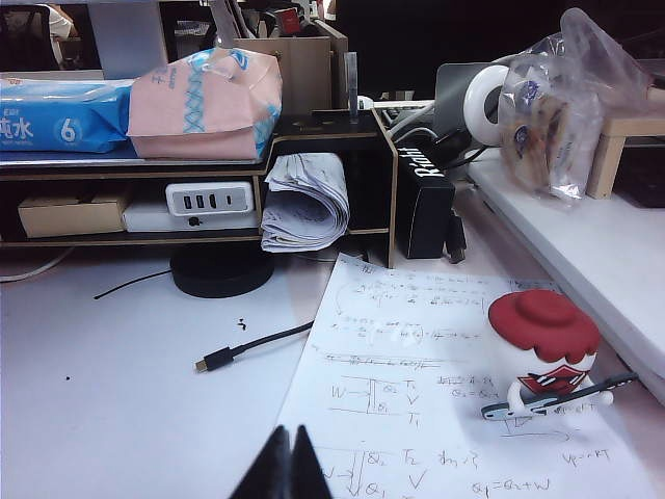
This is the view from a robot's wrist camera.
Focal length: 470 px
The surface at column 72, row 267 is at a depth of 48cm.
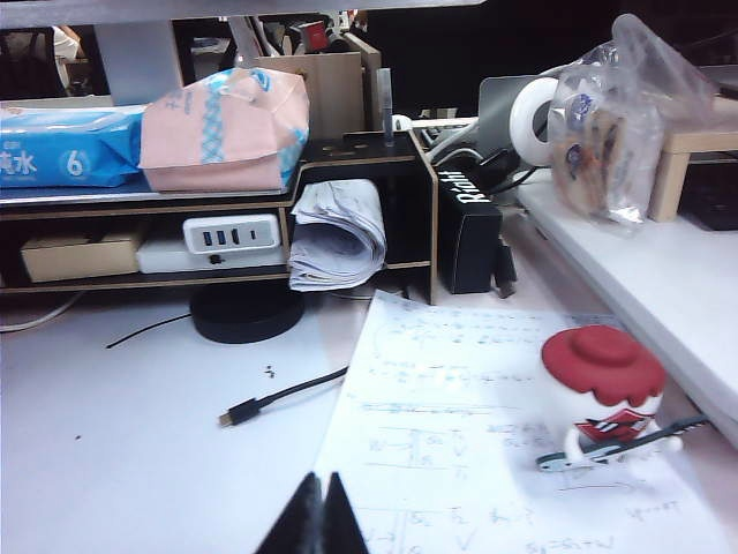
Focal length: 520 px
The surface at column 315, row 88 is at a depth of 59cm.
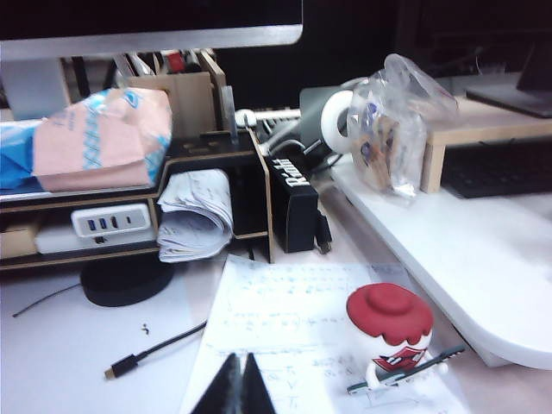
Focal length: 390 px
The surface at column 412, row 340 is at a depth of 28cm.
